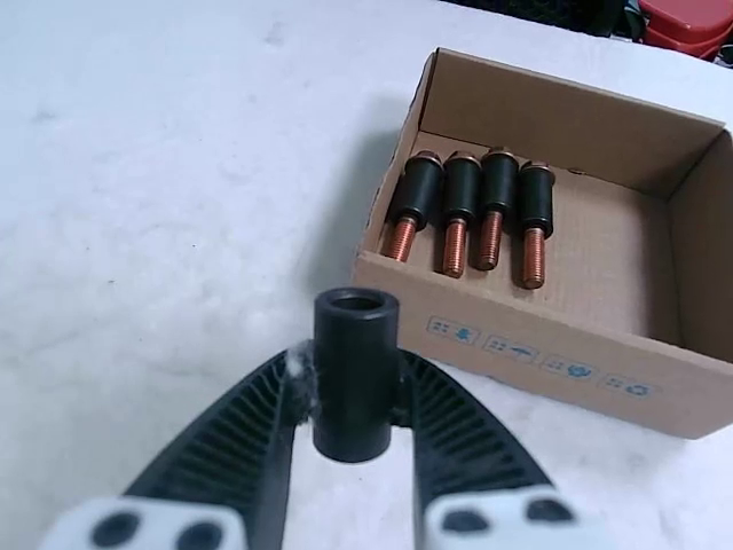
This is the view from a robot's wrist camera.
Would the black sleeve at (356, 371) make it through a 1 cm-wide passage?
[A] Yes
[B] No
B
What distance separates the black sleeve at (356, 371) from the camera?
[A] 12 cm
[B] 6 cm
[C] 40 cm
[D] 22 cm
A
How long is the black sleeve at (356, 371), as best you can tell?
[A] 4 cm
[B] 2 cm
A
